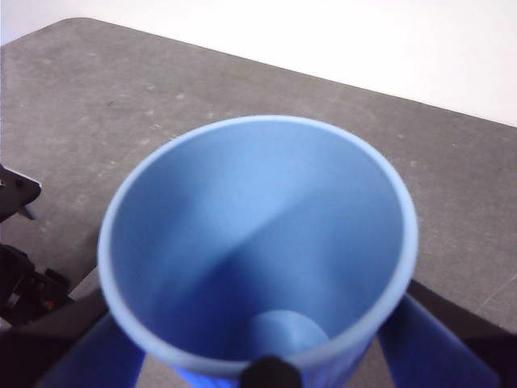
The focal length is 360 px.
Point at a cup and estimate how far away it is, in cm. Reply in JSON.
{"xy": [259, 238], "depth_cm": 14.3}
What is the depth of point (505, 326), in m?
0.39
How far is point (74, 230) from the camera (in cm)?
44.1
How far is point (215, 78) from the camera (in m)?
0.72
